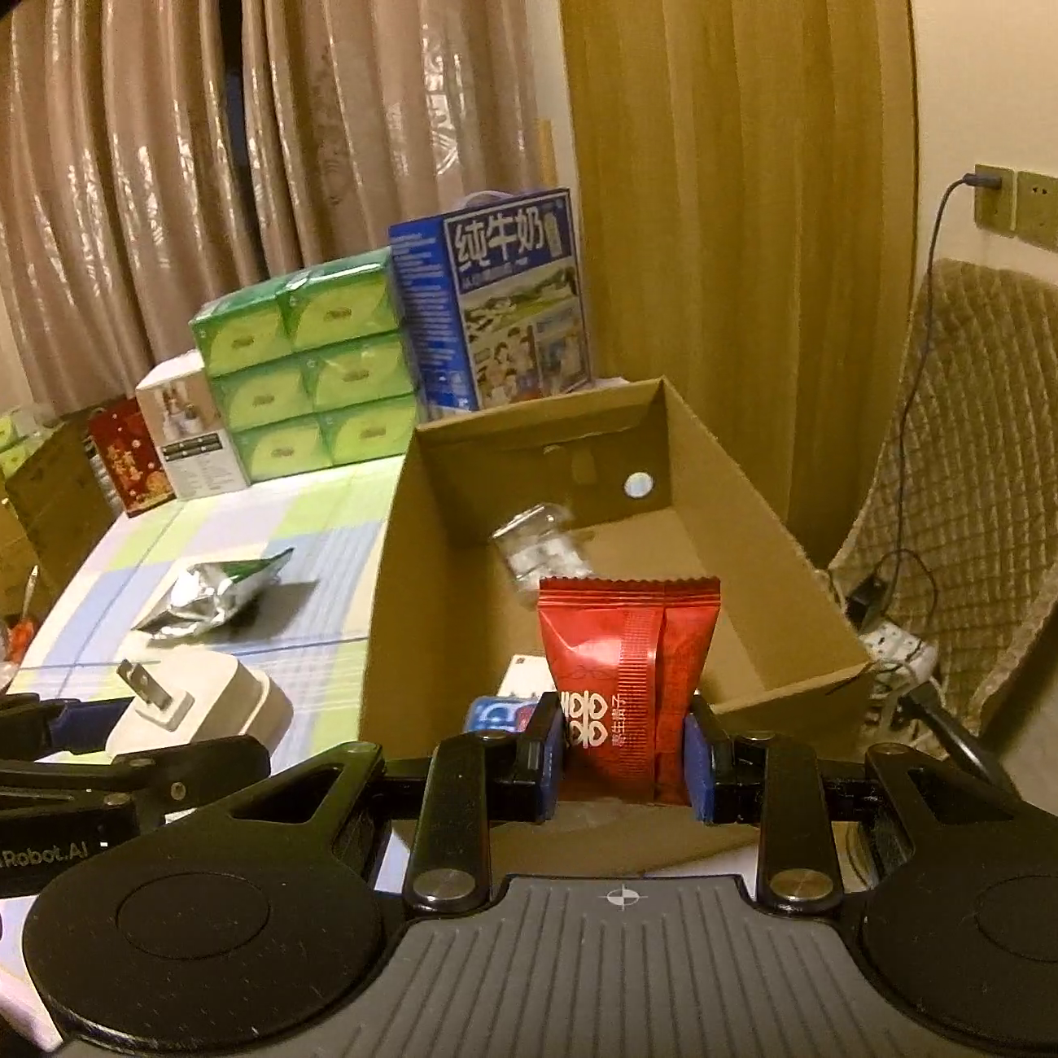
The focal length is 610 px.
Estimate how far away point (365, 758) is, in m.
0.082
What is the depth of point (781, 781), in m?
0.082
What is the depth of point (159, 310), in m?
1.263
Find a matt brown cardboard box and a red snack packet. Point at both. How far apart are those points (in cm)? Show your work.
Matt brown cardboard box: pixel (766, 640), depth ~ 37.2 cm
Red snack packet: pixel (625, 644), depth ~ 13.8 cm
Difference in the image plane ~ 9.4 cm
Depth difference = 37.2 - 13.8 = 23.4 cm
Total distance = sqrt(difference in the image plane**2 + depth difference**2) = sqrt(9.4**2 + 23.4**2) = 25.2 cm
